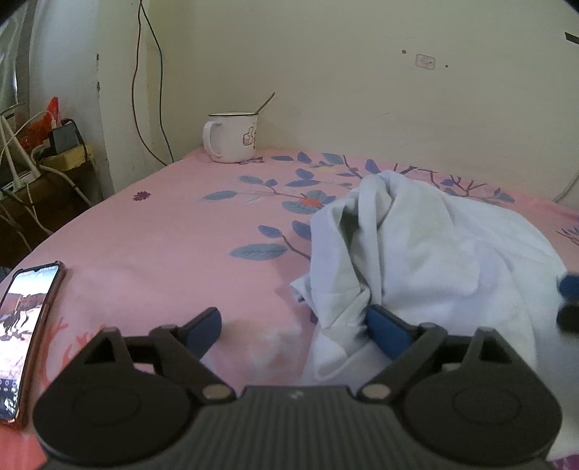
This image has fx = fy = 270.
Is the gap between the camera and the pink flowered bedsheet at <181, 231> smaller than 10 centimeters?
A: No
B: Yes
A
Is the gap between the camera and the white mug at <232, 137> smaller than 30 centimeters?
A: No
B: Yes
A
Is the gap between the camera and the spot at pixel <411, 164> smaller than 20 centimeters?
A: No
B: Yes
A
Is the gap between the camera and the spot at pixel <302, 84> smaller than 30 centimeters?
A: No
B: Yes
A
Is the gap between the camera and the spot at pixel <372, 35> smaller than 14 centimeters?
A: Yes
B: No
B
